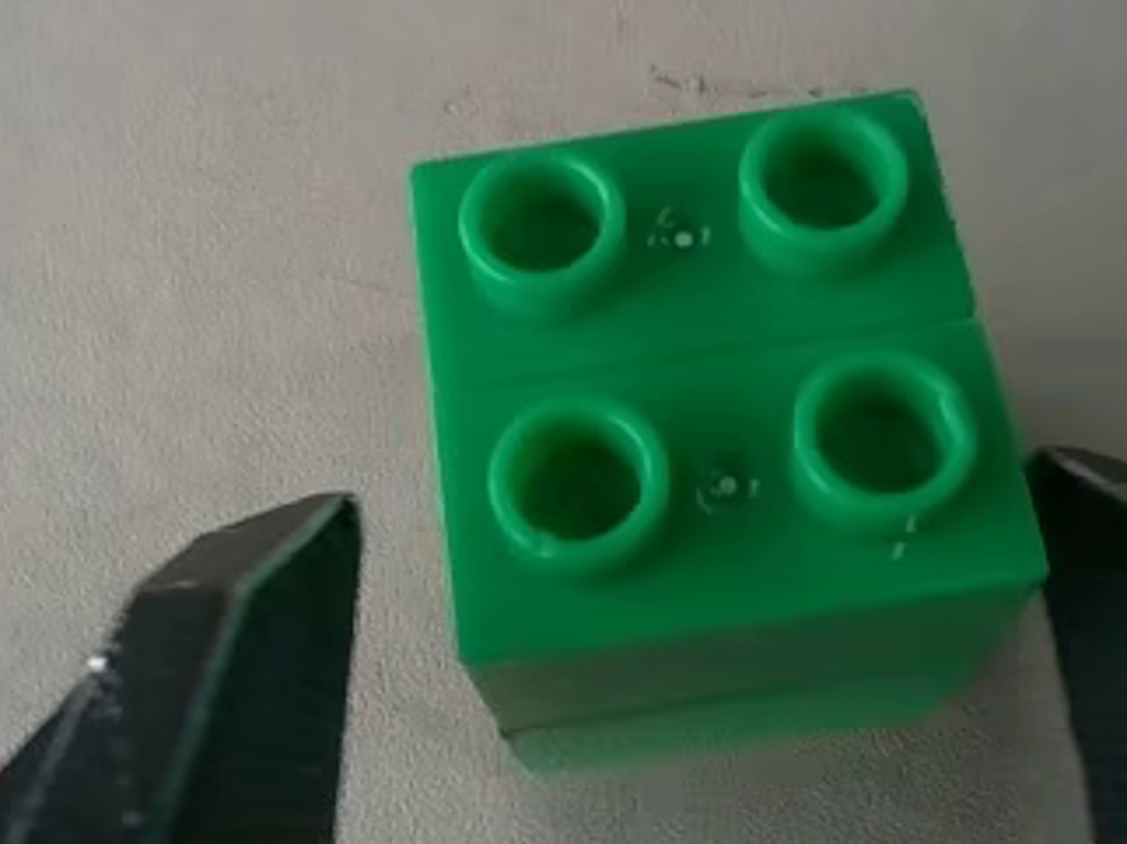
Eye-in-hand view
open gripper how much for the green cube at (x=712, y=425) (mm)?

Around 34 mm, I'd say.

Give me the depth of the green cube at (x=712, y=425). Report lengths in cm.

Estimated at 8.2 cm.

